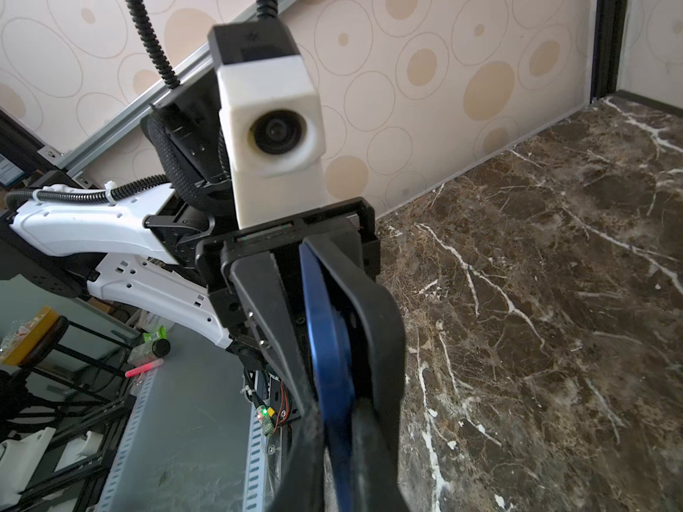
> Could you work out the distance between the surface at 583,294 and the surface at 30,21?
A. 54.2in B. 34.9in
B.
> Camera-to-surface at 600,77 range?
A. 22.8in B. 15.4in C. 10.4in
A.
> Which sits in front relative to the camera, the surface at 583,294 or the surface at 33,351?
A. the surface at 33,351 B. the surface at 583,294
B.
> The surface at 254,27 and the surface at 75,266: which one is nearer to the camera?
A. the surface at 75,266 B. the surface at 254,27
B.
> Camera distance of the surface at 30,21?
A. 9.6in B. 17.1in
B.
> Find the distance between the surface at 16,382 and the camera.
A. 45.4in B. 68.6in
B.
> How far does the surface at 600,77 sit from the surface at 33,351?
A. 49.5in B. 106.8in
B.
